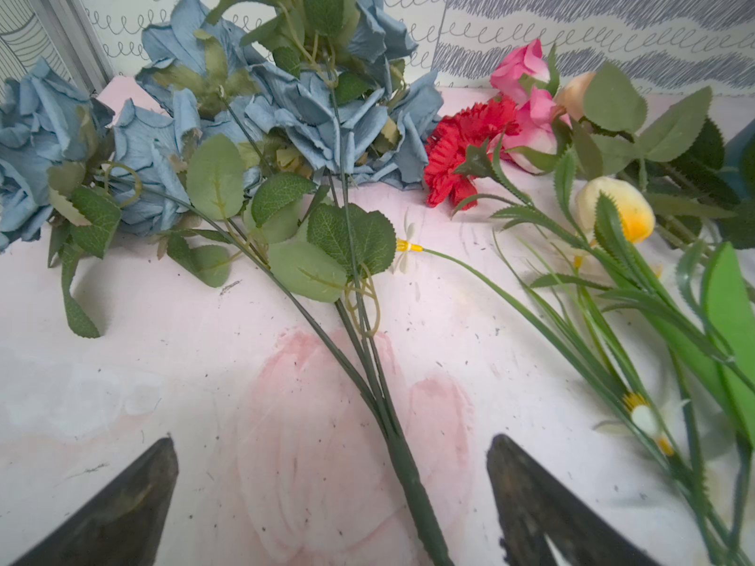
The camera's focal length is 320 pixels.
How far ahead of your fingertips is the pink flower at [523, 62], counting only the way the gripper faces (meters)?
About 0.277 m.
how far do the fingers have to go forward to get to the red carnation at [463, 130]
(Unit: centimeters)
About 15.6 cm.
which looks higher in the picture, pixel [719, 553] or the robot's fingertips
The robot's fingertips.
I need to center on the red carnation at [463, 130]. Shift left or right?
Right.
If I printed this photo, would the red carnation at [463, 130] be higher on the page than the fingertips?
Yes.
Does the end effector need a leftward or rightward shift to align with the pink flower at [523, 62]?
Right.
